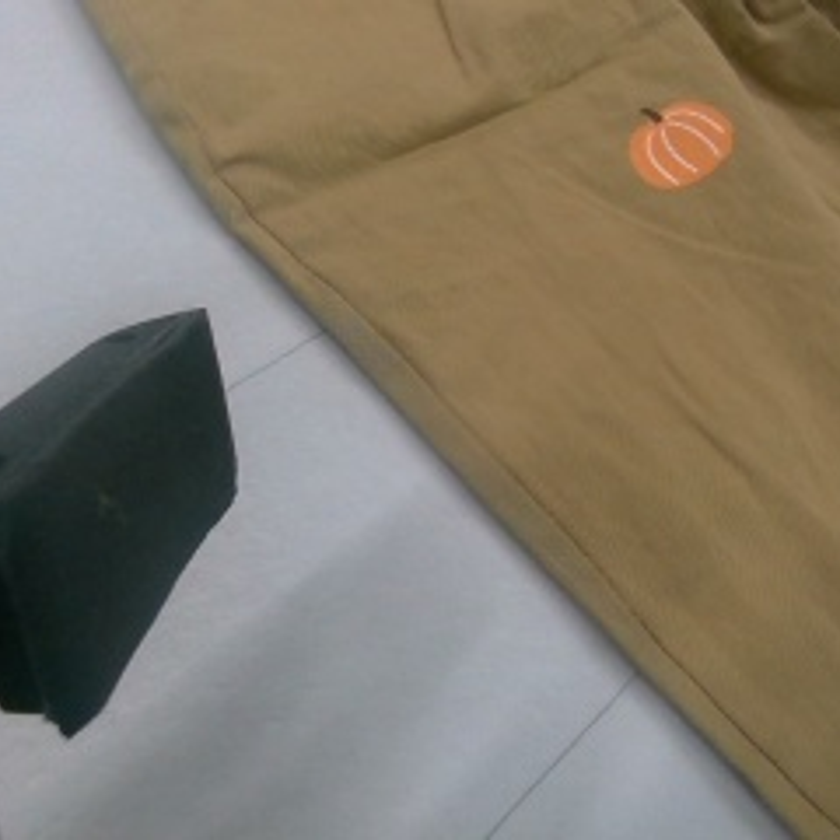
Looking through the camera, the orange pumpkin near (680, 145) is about 19cm away.
